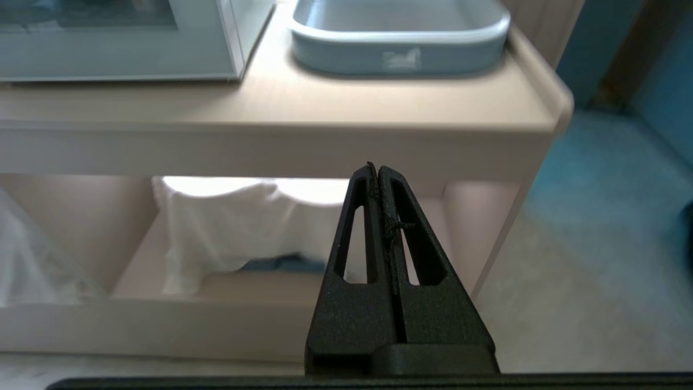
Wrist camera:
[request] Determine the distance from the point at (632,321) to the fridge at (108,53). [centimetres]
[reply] 165.0 cm
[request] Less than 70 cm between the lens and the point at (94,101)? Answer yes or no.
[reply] yes
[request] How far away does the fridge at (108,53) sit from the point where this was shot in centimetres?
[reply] 46.9 cm
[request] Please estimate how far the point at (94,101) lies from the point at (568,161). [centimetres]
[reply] 193.3 cm
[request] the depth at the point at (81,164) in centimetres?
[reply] 50.5 cm
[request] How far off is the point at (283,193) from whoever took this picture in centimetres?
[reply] 69.7 cm
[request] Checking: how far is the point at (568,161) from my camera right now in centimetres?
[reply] 175.0 cm
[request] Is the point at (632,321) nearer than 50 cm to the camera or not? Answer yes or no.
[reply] no
